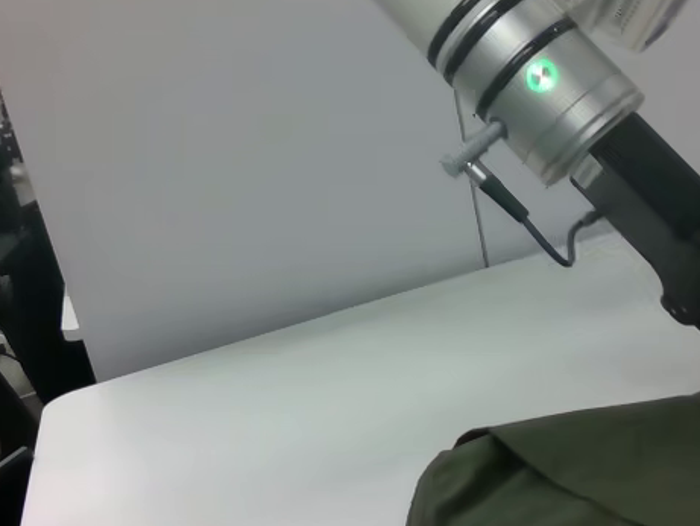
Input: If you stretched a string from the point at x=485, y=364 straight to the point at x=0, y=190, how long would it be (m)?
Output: Somewhere around 1.507 m.
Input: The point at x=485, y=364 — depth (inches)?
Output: Somewhere near 26.7 in.
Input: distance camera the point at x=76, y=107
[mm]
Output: Looks like 795 mm.
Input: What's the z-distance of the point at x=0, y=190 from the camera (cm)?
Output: I'd say 191.9 cm.
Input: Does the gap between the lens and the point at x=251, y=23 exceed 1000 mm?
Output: no
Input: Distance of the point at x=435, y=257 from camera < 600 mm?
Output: no
